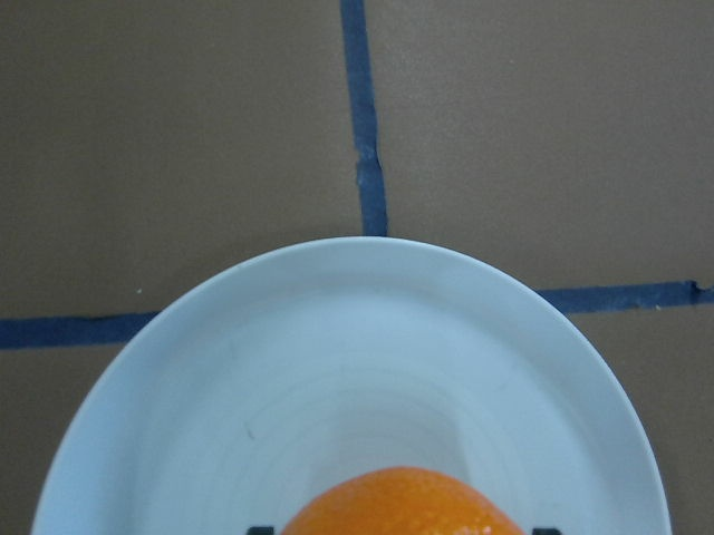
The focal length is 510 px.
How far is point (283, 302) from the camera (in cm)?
18.5
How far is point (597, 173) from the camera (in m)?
0.217
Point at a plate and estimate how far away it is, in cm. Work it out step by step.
Location: (328, 361)
Edge pixels: (95, 386), (619, 386)
Apparent size = 619 - 95 = 524 px
Actual size: about 18.2 cm
Depth = focal length * actual size / apparent size = 510 * 18.2 / 524 = 17.7 cm
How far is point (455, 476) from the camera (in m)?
0.186
